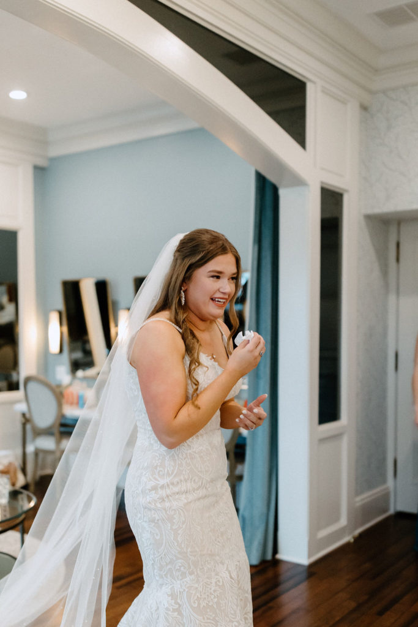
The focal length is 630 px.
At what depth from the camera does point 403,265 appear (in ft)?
15.4

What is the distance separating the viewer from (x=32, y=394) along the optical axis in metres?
5.28

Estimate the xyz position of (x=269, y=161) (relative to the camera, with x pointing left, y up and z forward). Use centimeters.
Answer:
(-33, 83, 343)

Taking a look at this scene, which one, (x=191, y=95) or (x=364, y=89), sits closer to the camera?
(x=191, y=95)

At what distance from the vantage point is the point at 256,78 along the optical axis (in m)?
3.27

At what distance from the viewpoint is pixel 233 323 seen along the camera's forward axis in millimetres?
2109

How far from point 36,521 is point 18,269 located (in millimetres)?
4195

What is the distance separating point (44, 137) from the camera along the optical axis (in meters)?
6.11

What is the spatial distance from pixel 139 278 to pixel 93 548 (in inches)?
146

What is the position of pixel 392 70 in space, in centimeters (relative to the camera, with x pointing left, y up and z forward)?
(-125, 165, 427)

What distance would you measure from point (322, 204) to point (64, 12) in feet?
7.10

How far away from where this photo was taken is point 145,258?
18.3ft

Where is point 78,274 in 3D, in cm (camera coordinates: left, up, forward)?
(126, 38, 604)

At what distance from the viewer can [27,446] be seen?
19.7 ft

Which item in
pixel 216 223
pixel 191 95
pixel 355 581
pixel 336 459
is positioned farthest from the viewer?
pixel 216 223

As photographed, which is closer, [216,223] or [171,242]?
[171,242]

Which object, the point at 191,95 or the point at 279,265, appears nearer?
the point at 191,95

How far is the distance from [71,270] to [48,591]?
4.34 metres

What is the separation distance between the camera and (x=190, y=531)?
5.85 ft

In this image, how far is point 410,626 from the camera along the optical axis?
2.93 metres

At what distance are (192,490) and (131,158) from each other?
170 inches

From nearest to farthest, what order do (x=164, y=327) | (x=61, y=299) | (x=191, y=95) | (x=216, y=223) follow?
(x=164, y=327), (x=191, y=95), (x=216, y=223), (x=61, y=299)

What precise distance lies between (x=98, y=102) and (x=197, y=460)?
4176mm
